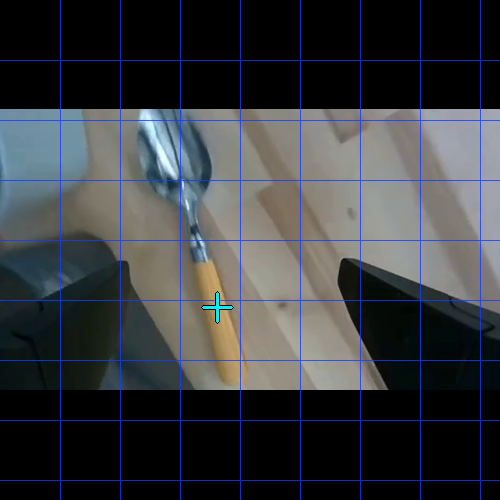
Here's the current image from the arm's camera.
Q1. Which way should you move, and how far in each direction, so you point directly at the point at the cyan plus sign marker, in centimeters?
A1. I'd say 0.8 cm left and 6.5 cm down.

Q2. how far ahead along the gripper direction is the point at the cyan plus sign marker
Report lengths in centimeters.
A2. Close to 7.2 cm.

